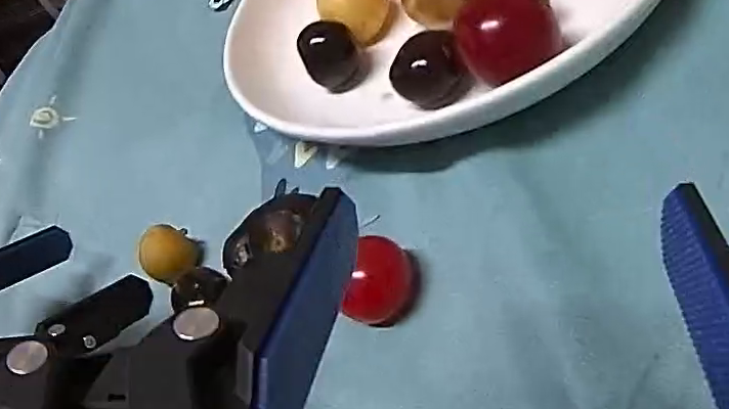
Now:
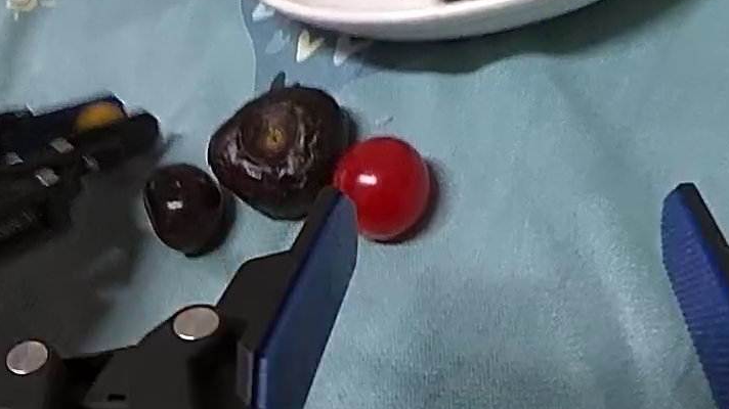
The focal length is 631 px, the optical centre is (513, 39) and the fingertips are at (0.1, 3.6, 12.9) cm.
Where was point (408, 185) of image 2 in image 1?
[392, 277]
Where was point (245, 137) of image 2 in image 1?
[252, 243]
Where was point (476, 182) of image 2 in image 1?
[451, 268]
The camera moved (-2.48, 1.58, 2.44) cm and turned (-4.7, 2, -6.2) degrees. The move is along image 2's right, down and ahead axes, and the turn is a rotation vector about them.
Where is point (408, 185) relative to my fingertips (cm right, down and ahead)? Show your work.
Match in image 1: (392, 277)
Lens distortion: too large to triangulate
Depth: about 17.3 cm
Right of the camera: about -3.0 cm
Down from the camera: about 4.1 cm
From the fingertips = (right, down, depth) - fingertips = (-3.0, 4.1, 17.3) - (0.1, 3.6, 12.9) = (-3.1, 0.5, 4.4) cm
Between the fingers? no
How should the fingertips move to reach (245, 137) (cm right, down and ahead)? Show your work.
Match in image 1: (252, 243)
Lens distortion: too large to triangulate
Depth: about 19.2 cm
Right of the camera: about -8.8 cm
Down from the camera: about 3.2 cm
From the fingertips = (right, down, depth) - fingertips = (-8.8, 3.2, 19.2) - (0.1, 3.6, 12.9) = (-8.9, -0.4, 6.3) cm
Between the fingers? no
